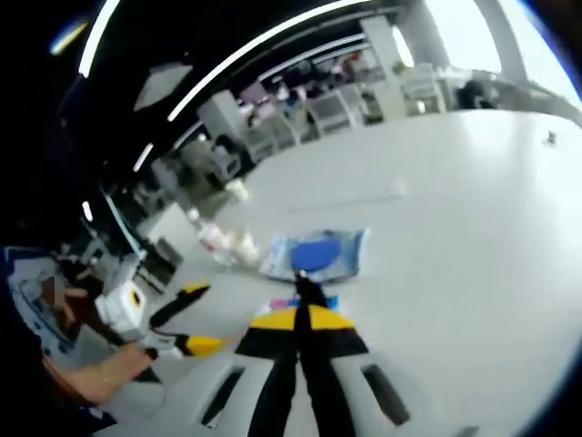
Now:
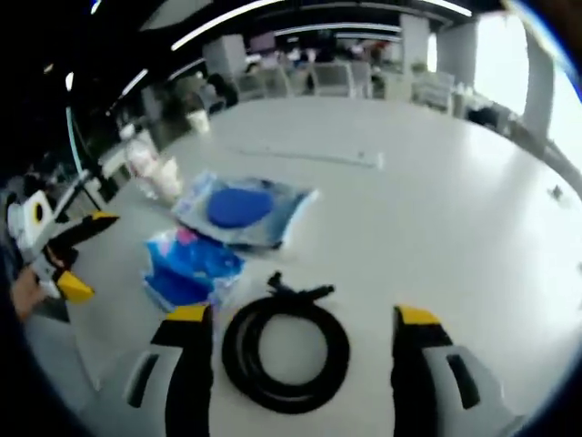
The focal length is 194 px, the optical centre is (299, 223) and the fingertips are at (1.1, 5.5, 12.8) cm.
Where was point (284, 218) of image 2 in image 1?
[353, 253]
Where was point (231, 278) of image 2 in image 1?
[335, 305]
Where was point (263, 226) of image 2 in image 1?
[340, 262]
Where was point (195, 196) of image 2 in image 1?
[275, 256]
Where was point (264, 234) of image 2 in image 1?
[343, 268]
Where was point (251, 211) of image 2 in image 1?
[327, 255]
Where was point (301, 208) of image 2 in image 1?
[362, 243]
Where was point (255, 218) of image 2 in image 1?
[331, 259]
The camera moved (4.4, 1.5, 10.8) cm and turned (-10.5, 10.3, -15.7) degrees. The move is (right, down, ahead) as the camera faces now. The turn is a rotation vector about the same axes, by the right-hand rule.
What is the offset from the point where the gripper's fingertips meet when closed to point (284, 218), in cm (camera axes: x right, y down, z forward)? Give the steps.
Match in image 1: (353, 253)
Lens distortion: too large to triangulate
Estimated depth ≈ 23.4 cm
Right of the camera = (x − centre x) × depth ÷ focal length = (284 − 299) × 23.4 ÷ 194 = -1.8 cm
Down from the camera = (y − centre y) × depth ÷ focal length = (218 − 223) × 23.4 ÷ 194 = -0.6 cm
From the fingertips = (right, down, depth) − fingertips = (-1.8, -0.6, 23.4) − (1.1, 5.5, 12.8) = (-2.9, -6.1, 10.6) cm
Would closing now pinch that exact spot? no
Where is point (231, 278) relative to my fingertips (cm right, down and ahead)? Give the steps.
Match in image 1: (335, 305)
Lens distortion: too large to triangulate
Estimated depth ≈ 18.5 cm
Right of the camera ≈ -7.0 cm
Down from the camera ≈ 5.6 cm
From the fingertips = (right, down, depth) − fingertips = (-7.0, 5.6, 18.5) − (1.1, 5.5, 12.8) = (-8.1, 0.1, 5.7) cm
Would closing now pinch that exact spot? no
